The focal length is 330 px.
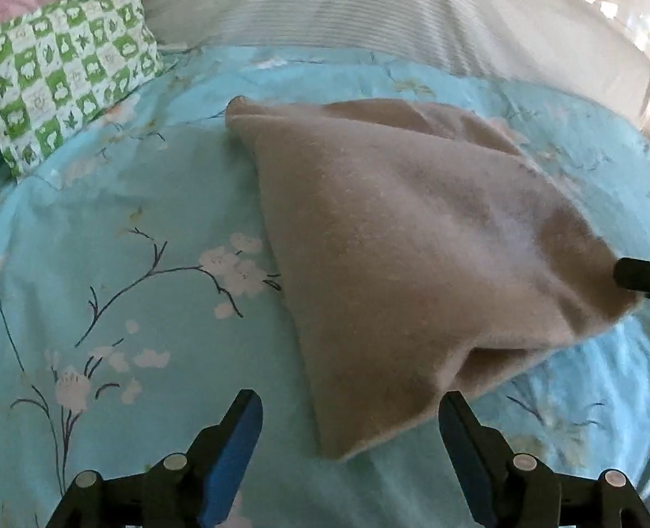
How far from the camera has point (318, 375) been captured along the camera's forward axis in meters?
0.132

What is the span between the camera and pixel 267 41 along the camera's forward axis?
1.656 ft

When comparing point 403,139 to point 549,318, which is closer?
point 549,318

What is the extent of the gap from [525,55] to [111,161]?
798mm

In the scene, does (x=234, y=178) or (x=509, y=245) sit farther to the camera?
(x=234, y=178)

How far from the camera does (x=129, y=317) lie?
6.60 inches

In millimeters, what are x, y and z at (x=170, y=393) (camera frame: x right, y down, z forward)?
(-77, 61, 141)

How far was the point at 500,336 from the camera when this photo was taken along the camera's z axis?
0.364 ft

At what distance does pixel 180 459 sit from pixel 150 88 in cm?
53.3

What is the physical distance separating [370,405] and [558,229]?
13.9cm

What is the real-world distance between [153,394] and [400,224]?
143mm

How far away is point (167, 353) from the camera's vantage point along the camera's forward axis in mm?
156

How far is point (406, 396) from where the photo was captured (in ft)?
0.365

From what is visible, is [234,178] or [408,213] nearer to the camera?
[408,213]

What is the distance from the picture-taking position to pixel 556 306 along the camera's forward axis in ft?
0.413

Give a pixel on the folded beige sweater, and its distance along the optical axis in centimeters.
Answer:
[411,248], 13.6 centimeters

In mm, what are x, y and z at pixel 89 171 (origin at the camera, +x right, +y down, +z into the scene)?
(-253, -108, 283)

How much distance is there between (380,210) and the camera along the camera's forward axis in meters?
0.150
